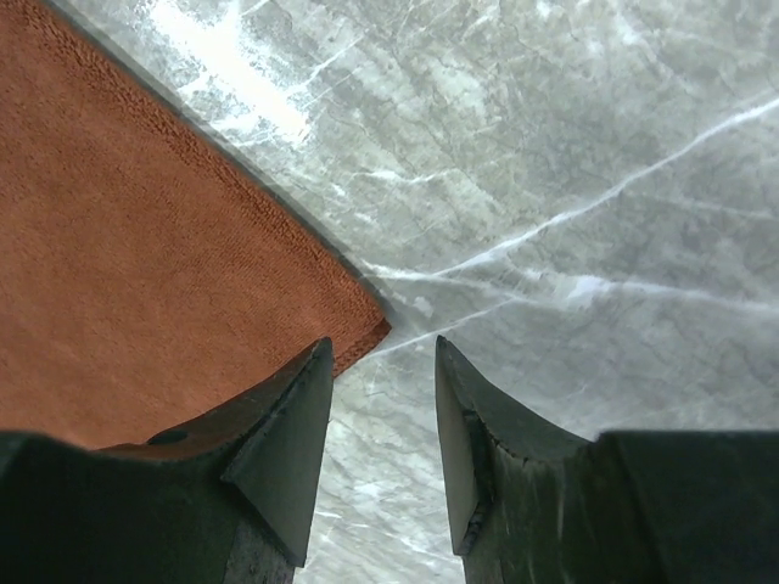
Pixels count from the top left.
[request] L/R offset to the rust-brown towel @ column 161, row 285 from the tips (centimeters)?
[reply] About 8.8 cm left, I think.
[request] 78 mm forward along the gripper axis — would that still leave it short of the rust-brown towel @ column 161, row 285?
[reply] nope
